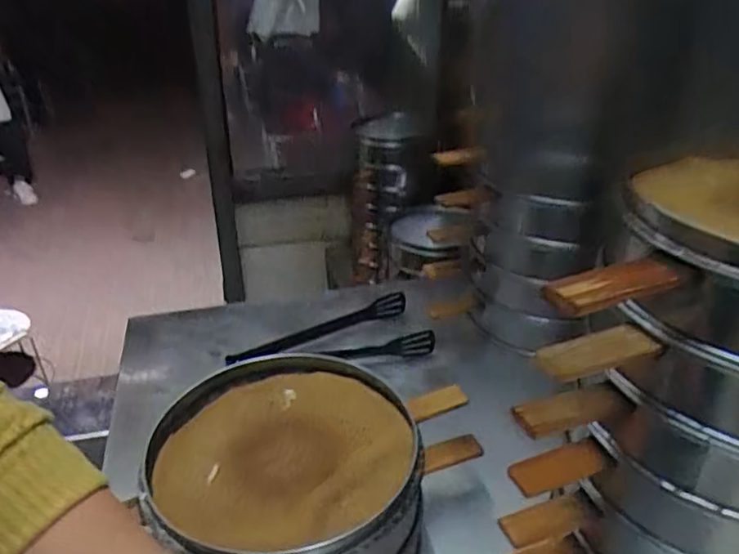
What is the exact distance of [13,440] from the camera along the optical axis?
32.5cm

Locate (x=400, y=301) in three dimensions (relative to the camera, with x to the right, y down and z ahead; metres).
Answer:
(0.046, 0.036, 0.905)

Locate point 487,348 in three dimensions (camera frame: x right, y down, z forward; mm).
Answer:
(165, 100, 866)

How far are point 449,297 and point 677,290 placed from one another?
52.7 centimetres

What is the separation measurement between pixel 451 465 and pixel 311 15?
1.128 metres

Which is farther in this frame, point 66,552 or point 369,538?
point 369,538

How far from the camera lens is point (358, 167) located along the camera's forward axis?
1.549 meters

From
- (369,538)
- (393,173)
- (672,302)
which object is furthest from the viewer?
(393,173)

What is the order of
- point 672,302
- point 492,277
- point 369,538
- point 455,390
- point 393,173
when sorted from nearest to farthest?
point 672,302
point 369,538
point 455,390
point 492,277
point 393,173

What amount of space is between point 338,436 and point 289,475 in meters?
0.058

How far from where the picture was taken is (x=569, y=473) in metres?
0.470

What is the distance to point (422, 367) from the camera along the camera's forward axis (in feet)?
2.839

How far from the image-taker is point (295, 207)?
5.848 ft

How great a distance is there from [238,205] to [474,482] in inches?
49.00

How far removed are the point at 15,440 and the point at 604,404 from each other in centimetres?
37.2

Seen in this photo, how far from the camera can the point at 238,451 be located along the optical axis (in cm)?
56.3

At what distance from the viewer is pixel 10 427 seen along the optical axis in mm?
328

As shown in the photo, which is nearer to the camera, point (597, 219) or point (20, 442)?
point (20, 442)

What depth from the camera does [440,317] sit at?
0.890 meters

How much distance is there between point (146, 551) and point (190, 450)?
22.4 centimetres

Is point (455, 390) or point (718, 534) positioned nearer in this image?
point (718, 534)

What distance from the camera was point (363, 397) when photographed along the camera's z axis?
62.9cm

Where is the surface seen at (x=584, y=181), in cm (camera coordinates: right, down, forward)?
(24.0, -10.6, 69.2)
